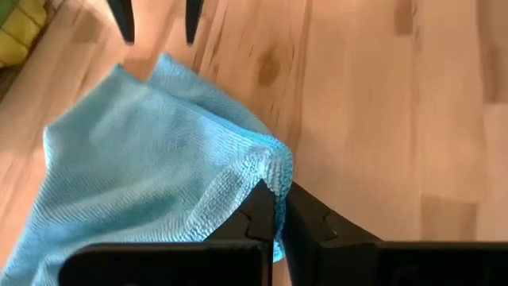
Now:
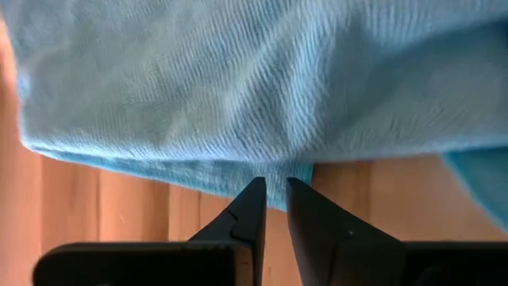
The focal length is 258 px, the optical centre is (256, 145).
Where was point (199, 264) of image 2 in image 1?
on the gripper
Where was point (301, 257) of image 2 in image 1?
on the gripper
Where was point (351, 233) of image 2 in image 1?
on the gripper
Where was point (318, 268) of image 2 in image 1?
on the gripper
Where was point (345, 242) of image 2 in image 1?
on the gripper
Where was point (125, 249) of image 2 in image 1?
on the gripper
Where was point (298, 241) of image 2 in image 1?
on the gripper
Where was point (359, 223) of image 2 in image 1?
on the gripper
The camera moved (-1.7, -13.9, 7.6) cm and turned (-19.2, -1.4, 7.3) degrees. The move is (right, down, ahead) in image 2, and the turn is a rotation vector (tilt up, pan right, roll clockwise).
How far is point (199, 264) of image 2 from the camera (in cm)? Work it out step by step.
In image 1: it moves with the camera, so can't triangulate
Depth by eye: about 3.5 cm
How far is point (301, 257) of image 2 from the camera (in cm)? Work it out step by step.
In image 1: it moves with the camera, so can't triangulate
Depth by eye: about 8.4 cm
